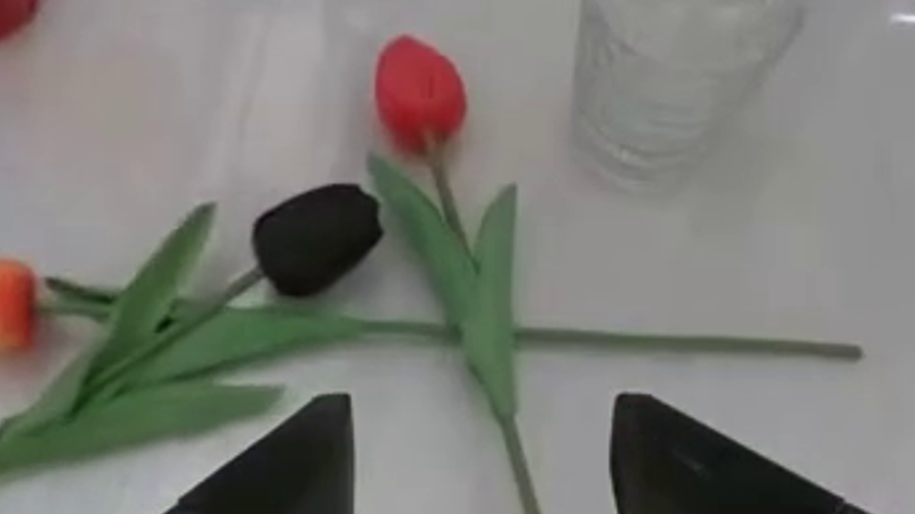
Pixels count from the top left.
### If a marble started at the leaf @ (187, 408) and rolled straight toward the left edge of the photo, would it cross the photo's centre line?
no

### For someone facing the lens head-on, which arm, left or right, could reach the leaf without crossing their body?
right

